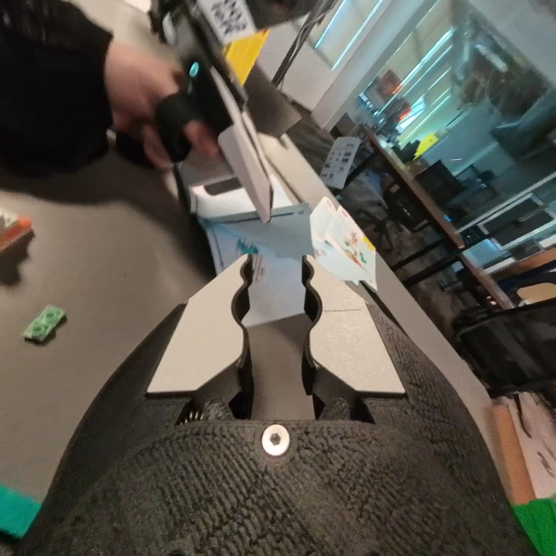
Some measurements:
the point at x=20, y=171 distance from viewpoint (millimeters):
152
the point at x=356, y=272 distance from viewpoint (millimeters):
386
the point at x=293, y=419 distance from viewpoint (millimeters):
178
the point at x=476, y=212 distance from viewpoint (millimeters):
4884
the point at x=311, y=69 distance from viewpoint (millimeters):
3923
the point at x=71, y=78 distance from viewpoint (millimeters):
154
the point at x=325, y=124 observed depth (millimeters):
4626
